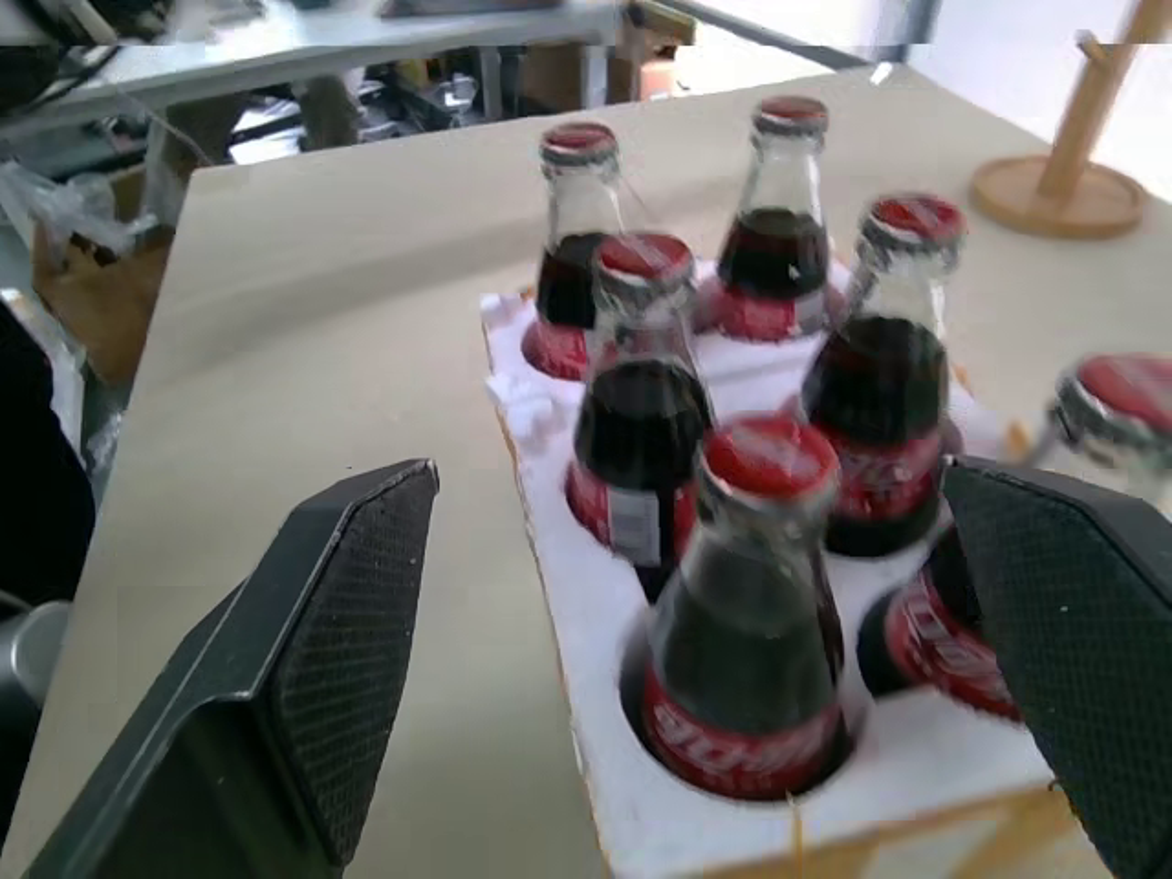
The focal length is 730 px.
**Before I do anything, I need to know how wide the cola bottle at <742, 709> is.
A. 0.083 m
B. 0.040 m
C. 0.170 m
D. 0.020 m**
B

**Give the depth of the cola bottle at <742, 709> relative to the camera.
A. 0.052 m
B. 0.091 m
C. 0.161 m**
C

